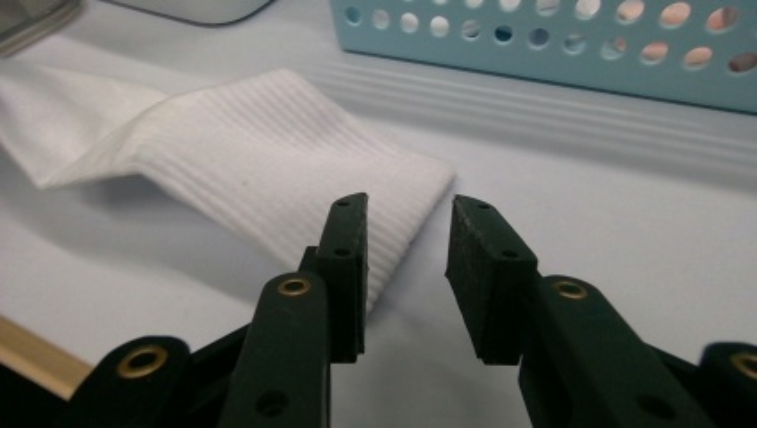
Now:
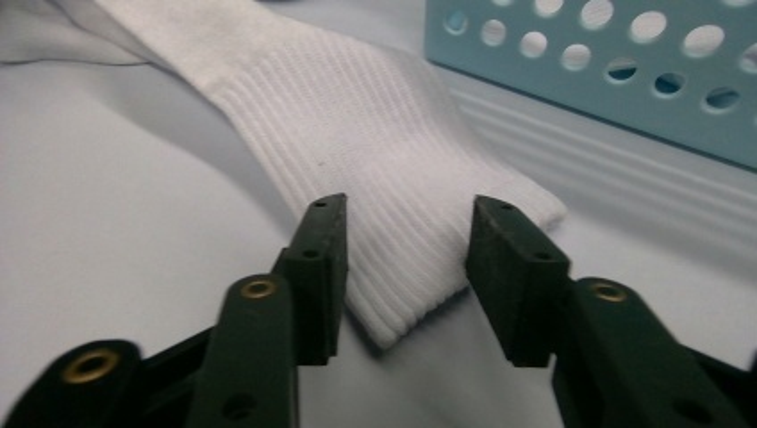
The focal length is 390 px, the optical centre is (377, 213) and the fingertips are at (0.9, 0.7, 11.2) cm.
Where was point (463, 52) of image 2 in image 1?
[375, 39]
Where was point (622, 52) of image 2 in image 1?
[499, 20]
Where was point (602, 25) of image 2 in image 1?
[480, 3]
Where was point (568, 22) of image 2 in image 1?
[456, 5]
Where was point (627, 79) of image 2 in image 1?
[509, 39]
